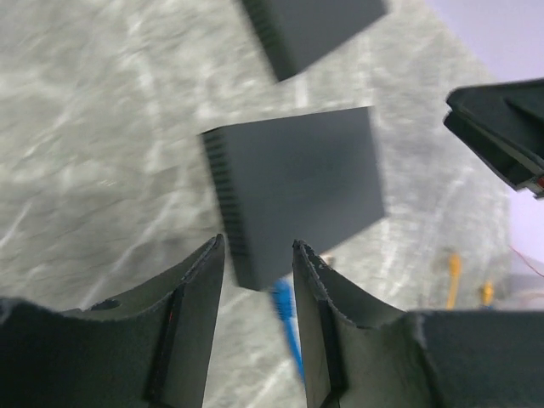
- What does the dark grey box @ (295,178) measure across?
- approximately 0.093 m
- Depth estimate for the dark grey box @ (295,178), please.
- approximately 0.223 m
